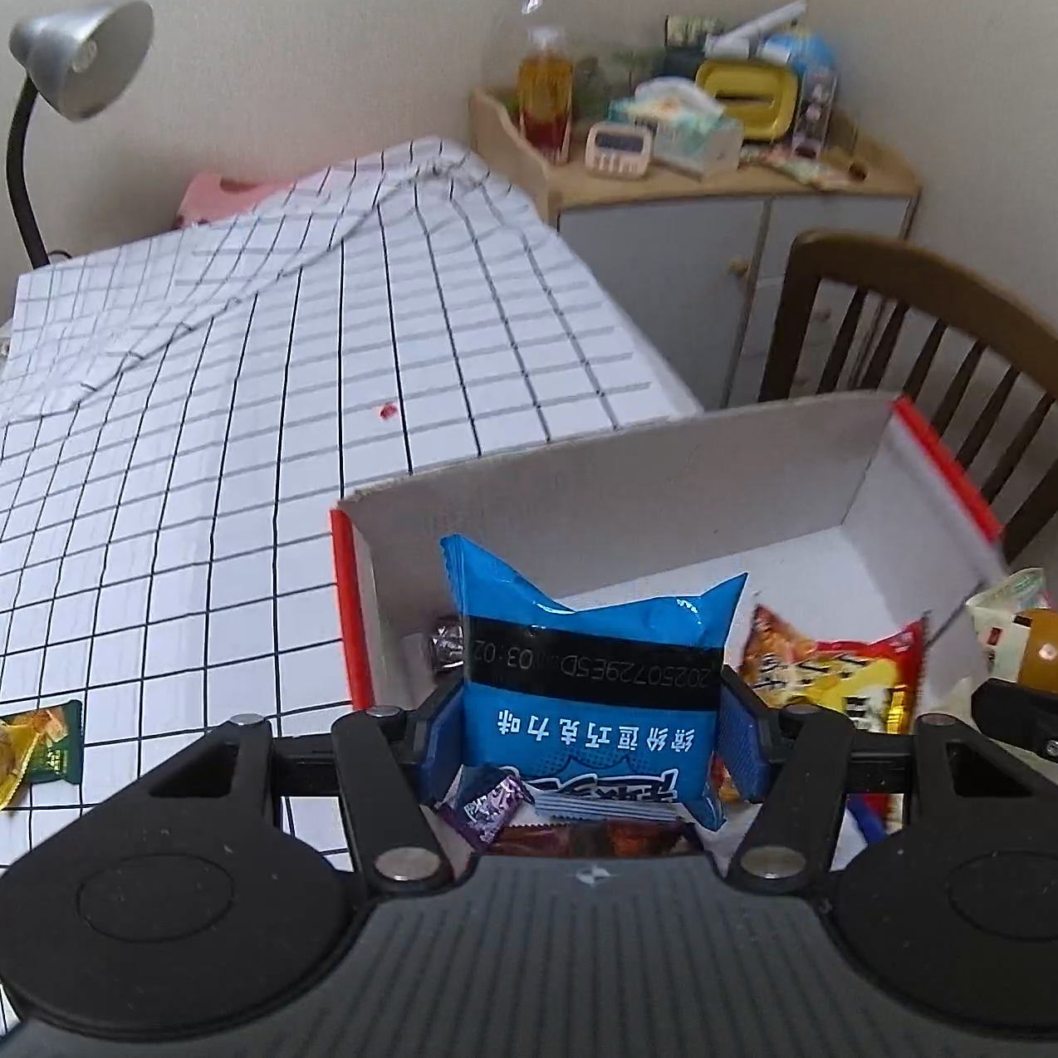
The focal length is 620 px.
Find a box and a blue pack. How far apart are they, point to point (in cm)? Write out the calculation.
Box: pixel (858, 527), depth: about 34.8 cm
Blue pack: pixel (600, 703), depth: about 12.2 cm
Offset in the image plane: about 16.2 cm
Depth offset = 34.8 - 12.2 = 22.6 cm
Straight-line distance = sqrt(offset in the image plane^2 + depth offset^2) = sqrt(16.2^2 + 22.6^2) = 27.8 cm
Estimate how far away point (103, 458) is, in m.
0.39
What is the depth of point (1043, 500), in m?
0.61
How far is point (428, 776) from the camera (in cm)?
9.4
